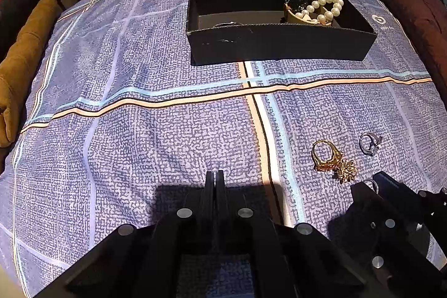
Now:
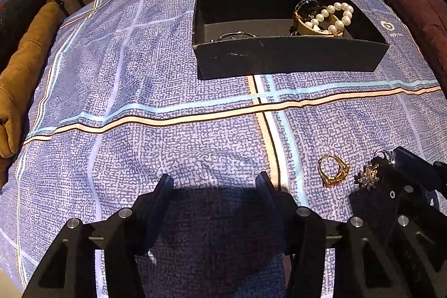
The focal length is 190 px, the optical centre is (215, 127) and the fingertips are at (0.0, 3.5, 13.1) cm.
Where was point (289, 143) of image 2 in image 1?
[277, 123]
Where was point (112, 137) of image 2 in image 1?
[108, 119]
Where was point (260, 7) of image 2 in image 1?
out of view
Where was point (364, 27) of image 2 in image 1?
[354, 19]
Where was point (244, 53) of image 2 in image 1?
[235, 39]
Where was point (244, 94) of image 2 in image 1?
[235, 79]
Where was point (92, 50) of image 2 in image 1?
[90, 40]
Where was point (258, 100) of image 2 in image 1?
[248, 84]
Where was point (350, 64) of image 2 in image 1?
[337, 51]
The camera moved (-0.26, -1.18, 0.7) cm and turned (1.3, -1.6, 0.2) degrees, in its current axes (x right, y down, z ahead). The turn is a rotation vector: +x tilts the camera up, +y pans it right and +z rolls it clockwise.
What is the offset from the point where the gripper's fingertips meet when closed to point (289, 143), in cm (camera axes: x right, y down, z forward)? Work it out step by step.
Same point in image 1: (277, 123)
Lens distortion: small
Without the rotation = (277, 123) rotated by (-1.3, 1.6, -0.2) degrees = (283, 127)
Disparity in y = 127 - 143 = -16 px
Pixels from centre = 127 - 127 = 0 px
Depth = (focal length · move down - pixels from centre · move ahead) / disparity = (190 · (-1.18) - 0 · 0.7) / (-16) = (-224.2 - 0) / (-16) = -224.2 / (-16) = 14.0 cm
Right of the camera ≈ 5.8 cm
Down from the camera ≈ 1.3 cm
From the fingertips = (right, down, depth) - fingertips = (5.8, 1.3, 14.0) - (0.0, 3.5, 13.1) = (5.8, -2.2, 0.9) cm
Between the fingers? no
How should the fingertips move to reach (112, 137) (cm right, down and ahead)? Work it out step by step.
Same point in image 1: (108, 119)
Lens distortion: too large to triangulate
Depth by eye ≈ 14.8 cm
Right of the camera ≈ -9.0 cm
Down from the camera ≈ 0.9 cm
From the fingertips = (right, down, depth) - fingertips = (-9.0, 0.9, 14.8) - (0.0, 3.5, 13.1) = (-9.0, -2.6, 1.7) cm
Between the fingers? no
